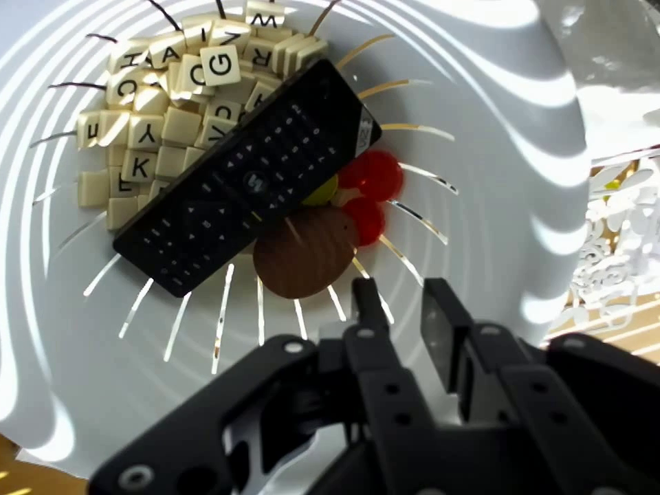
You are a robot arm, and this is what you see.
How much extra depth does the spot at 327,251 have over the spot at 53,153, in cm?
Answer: 6.7 cm
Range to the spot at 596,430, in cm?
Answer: 8.8 cm
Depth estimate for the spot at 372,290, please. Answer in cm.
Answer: 15.5 cm
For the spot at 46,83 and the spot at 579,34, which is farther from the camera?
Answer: The spot at 579,34
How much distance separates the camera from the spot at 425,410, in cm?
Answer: 9.2 cm
